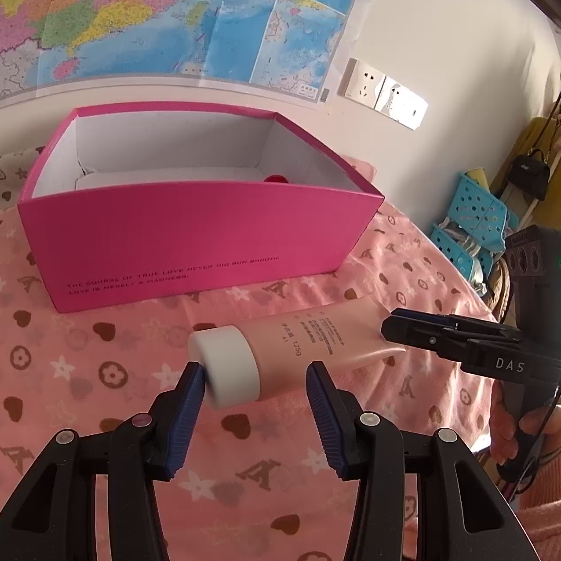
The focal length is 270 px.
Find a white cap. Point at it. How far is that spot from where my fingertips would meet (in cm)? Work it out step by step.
Where the fingertips would meet: pixel (256, 369), depth: about 13.1 cm
White cap: pixel (222, 349), depth: about 12.1 cm
Ahead = object depth - fingertip depth = 12.1 - 13.1 = -1.0 cm
Right of the fingertips: about -1.5 cm
Down from the fingertips: about -1.2 cm
Straight-line distance = sqrt(ahead^2 + right^2 + down^2) = sqrt((-1.0)^2 + (-1.5)^2 + (-1.2)^2) = 2.2 cm
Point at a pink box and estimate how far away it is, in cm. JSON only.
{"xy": [141, 200], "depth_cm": 14.0}
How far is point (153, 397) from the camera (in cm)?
16.2
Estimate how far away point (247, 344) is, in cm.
12.7
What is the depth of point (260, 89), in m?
0.333
